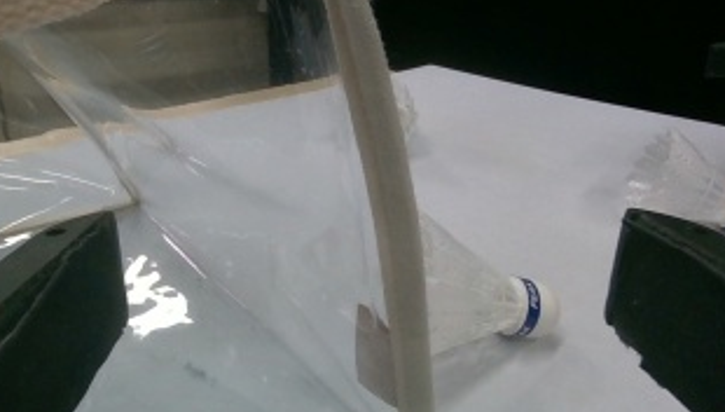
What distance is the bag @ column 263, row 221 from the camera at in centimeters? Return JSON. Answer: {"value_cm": 31.3}
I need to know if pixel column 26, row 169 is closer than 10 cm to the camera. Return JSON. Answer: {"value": false}
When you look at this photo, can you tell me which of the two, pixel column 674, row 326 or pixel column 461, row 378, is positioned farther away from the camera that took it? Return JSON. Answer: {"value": "pixel column 461, row 378"}
